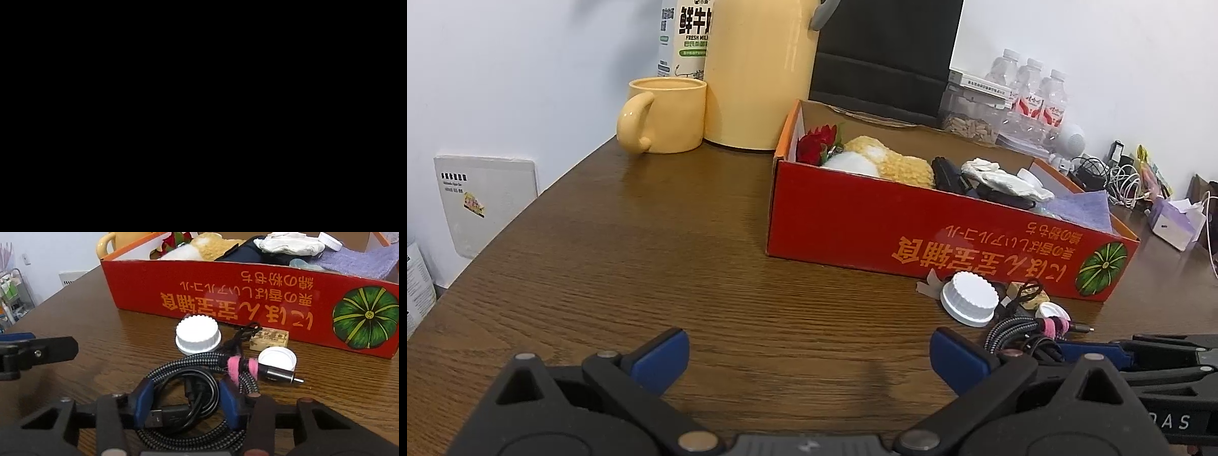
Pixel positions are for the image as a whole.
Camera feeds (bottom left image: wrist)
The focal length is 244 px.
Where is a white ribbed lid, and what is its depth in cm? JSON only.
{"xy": [198, 335], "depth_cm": 20.8}
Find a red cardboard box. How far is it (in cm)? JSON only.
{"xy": [251, 301], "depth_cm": 20.2}
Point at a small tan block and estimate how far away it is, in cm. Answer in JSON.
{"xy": [269, 338], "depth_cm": 19.4}
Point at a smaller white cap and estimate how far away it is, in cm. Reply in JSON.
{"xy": [278, 358], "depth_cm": 17.6}
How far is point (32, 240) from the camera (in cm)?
116.3
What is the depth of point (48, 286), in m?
1.335
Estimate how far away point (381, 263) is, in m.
0.159
